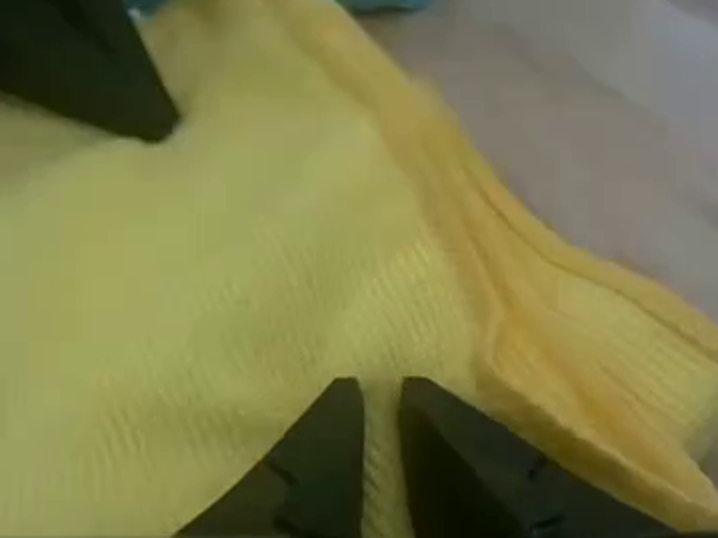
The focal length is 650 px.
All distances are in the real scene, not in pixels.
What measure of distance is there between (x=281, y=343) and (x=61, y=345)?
1.70 inches

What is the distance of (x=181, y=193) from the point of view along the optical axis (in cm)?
14.8

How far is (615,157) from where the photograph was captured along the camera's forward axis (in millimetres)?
152

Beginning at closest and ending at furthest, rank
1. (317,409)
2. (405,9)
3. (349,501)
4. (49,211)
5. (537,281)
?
(349,501), (317,409), (537,281), (49,211), (405,9)

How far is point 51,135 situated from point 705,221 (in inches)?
6.10

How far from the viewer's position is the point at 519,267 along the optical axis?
0.126 meters

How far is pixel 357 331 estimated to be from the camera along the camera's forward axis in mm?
119

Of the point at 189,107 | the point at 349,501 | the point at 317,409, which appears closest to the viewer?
the point at 349,501

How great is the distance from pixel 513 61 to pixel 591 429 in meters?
0.114

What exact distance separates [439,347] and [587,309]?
0.028 m

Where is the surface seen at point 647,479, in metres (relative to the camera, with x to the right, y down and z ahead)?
(0.042, 0.031, 0.097)

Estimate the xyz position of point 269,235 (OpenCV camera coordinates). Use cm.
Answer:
(-1.9, -0.7, 13.2)

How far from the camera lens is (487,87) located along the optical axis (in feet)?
0.574

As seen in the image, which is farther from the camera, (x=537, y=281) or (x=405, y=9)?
(x=405, y=9)

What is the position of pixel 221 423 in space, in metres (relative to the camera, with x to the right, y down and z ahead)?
(-0.024, 0.026, 0.109)

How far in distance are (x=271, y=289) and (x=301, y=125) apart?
0.051m

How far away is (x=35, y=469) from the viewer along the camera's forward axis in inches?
4.14

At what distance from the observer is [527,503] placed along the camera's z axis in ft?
0.211

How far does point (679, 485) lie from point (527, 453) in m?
0.035

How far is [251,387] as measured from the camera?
4.44 inches

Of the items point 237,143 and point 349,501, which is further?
point 237,143

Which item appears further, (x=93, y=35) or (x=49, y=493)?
(x=93, y=35)

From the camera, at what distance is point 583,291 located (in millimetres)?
122
